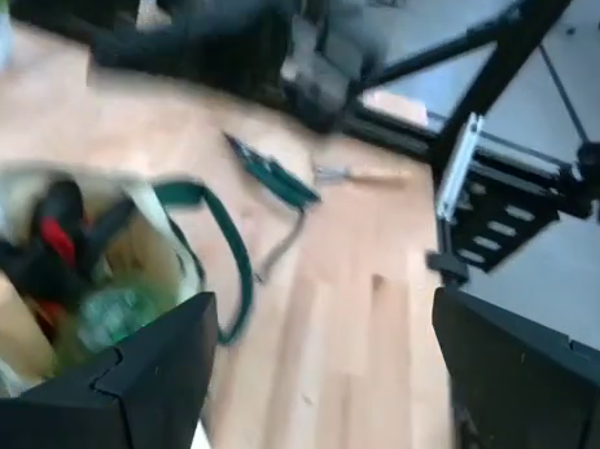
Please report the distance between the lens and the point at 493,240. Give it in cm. 76.4cm
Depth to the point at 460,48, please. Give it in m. 0.546m
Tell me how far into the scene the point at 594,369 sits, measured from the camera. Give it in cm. 6.5cm
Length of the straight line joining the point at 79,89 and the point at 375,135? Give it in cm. 42.8cm
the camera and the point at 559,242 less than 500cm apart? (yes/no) Yes
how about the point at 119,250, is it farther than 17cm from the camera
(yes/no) Yes
